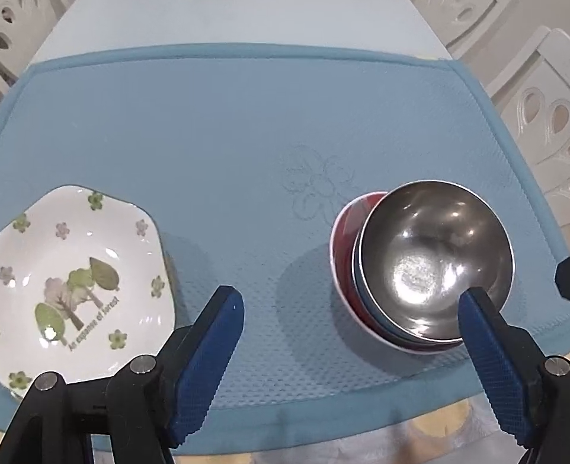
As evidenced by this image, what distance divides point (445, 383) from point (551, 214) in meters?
0.27

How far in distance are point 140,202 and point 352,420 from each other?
270 millimetres

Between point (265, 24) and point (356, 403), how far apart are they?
0.56m

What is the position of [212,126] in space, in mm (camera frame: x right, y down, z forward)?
(-84, -117, 392)

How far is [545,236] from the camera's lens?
352 mm

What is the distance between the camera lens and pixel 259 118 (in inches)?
15.91

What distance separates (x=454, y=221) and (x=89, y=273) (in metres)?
0.29

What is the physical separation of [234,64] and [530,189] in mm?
427

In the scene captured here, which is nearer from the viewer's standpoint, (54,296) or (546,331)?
(54,296)

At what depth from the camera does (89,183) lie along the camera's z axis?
1.107 feet

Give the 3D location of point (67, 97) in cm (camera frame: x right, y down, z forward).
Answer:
(-29.6, -16.3, 39.4)

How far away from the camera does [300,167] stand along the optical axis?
37.6cm

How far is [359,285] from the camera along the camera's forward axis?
0.747 feet

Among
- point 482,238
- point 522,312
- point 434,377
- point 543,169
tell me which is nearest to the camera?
point 482,238

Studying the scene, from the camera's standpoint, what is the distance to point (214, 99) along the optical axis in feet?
1.36

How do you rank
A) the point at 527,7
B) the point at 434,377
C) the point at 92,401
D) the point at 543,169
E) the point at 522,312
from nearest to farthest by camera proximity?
the point at 92,401
the point at 434,377
the point at 522,312
the point at 543,169
the point at 527,7

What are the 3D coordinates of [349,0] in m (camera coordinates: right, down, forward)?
(0.117, -0.472, 0.627)

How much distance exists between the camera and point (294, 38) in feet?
1.70

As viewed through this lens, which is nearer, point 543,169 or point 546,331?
point 546,331

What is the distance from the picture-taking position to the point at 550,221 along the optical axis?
0.36 meters

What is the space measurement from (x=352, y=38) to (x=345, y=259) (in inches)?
17.92

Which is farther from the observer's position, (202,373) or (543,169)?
(543,169)

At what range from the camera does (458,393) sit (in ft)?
0.88
